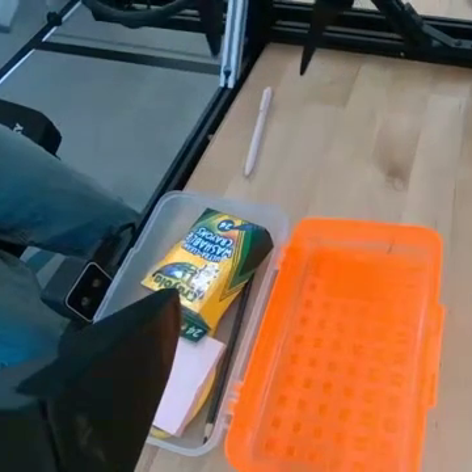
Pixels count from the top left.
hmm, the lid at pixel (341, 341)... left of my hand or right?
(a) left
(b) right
(b) right

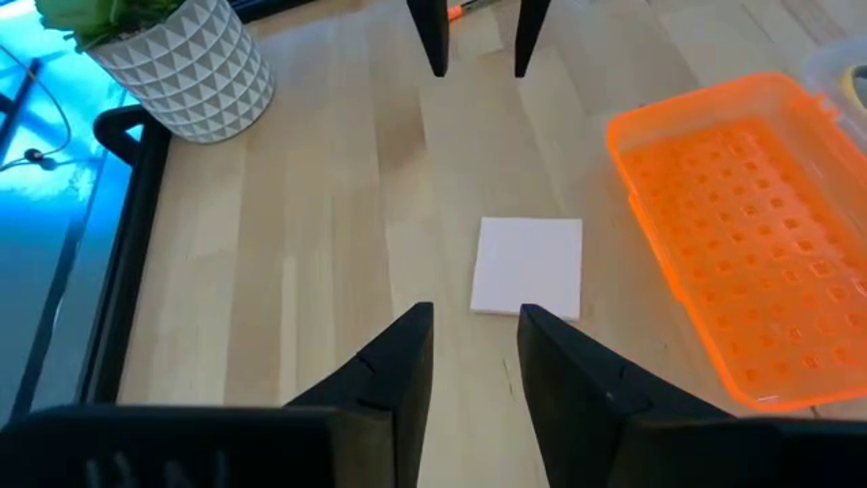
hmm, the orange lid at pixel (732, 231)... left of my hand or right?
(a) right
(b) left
(a) right

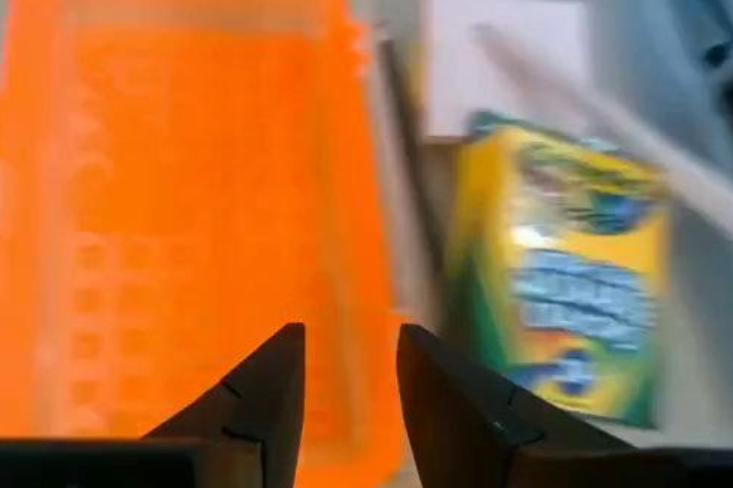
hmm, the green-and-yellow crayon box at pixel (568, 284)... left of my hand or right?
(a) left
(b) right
(b) right

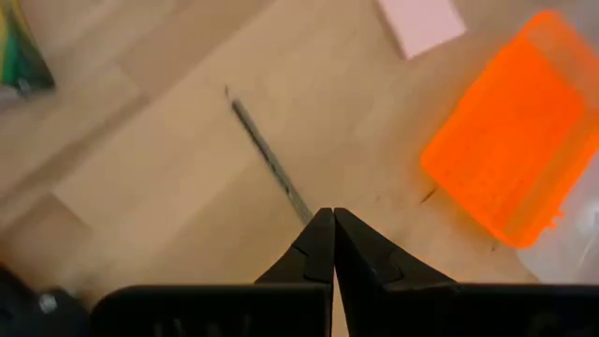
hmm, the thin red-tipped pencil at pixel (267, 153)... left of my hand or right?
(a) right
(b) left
(b) left

